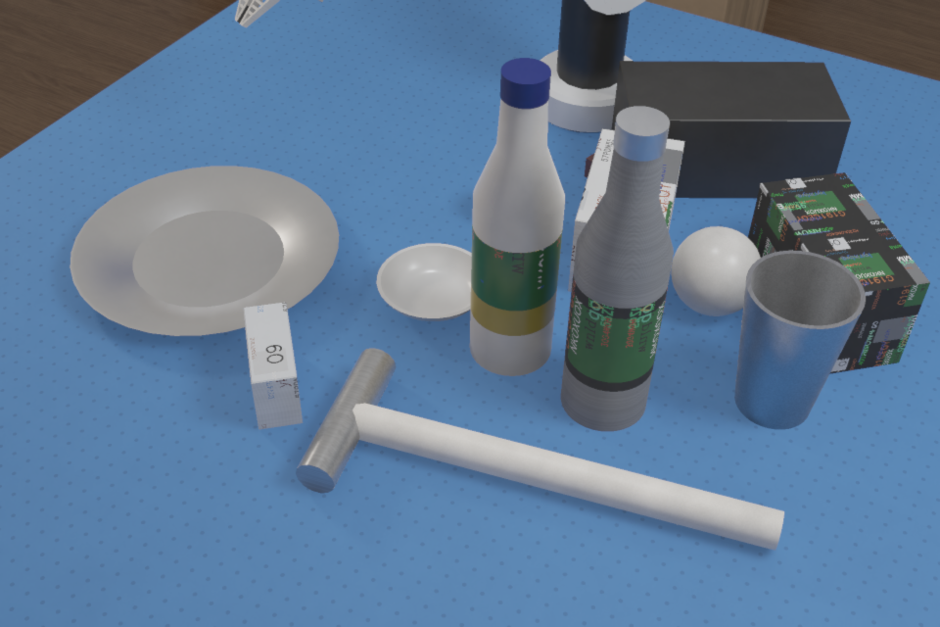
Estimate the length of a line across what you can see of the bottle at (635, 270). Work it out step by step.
True size ≈ 5.8 cm
Endpoints: (575, 260), (669, 277)
Size in pixels = sqrt((669 - 575)^2 + (277 - 260)^2) = 96 px
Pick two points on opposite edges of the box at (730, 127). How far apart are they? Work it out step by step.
True size ≈ 11.7 cm
Endpoints: (730, 197), (731, 62)
Size in pixels = sqrt((731 - 730)^2 + (197 - 62)^2) = 135 px
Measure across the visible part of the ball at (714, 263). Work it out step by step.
True size ≈ 6.5 cm
Endpoints: (697, 312), (727, 228)
Size in pixels = sqrt((727 - 697)^2 + (312 - 228)^2) = 89 px
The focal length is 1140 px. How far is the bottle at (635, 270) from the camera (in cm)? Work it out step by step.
Distance from the camera = focal length * true size / size in pixels = 1140 * 5.8 / 96 = 68.9 cm
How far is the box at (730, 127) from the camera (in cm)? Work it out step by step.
Distance from the camera = focal length * true size / size in pixels = 1140 * 11.7 / 135 = 98.8 cm
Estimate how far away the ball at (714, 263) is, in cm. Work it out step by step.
Distance from the camera = focal length * true size / size in pixels = 1140 * 6.5 / 89 = 83.3 cm
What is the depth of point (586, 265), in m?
0.690
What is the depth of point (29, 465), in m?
0.746
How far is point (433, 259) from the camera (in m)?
0.887
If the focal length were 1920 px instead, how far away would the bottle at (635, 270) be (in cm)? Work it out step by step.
Distance from the camera = focal length * true size / size in pixels = 1920 * 5.8 / 96 = 116.0 cm
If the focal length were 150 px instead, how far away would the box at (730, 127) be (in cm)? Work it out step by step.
Distance from the camera = focal length * true size / size in pixels = 150 * 11.7 / 135 = 13.0 cm
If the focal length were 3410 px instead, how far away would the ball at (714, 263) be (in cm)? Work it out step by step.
Distance from the camera = focal length * true size / size in pixels = 3410 * 6.5 / 89 = 249.0 cm
